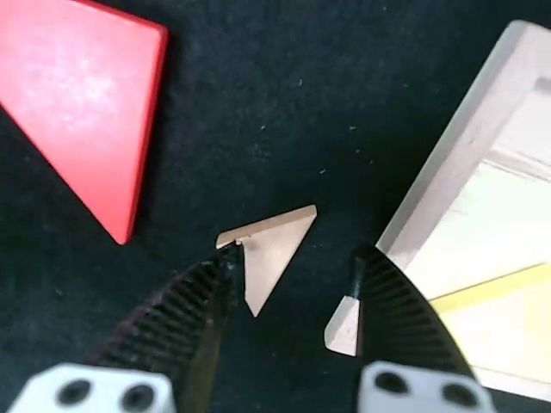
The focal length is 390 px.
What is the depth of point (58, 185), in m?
0.129
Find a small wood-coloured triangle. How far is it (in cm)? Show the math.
Location: (272, 250)
Endpoints: (233, 229), (288, 263)
Span in the image = sqrt((288 - 233)^2 + (263 - 229)^2) = 65 px
Real span: about 2.3 cm
Depth = focal length * real span / span in the image = 390 * 2.3 / 65 = 13.8 cm
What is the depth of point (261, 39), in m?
0.106
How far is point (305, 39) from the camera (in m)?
0.106
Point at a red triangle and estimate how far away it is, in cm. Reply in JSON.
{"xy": [77, 111], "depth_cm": 11.0}
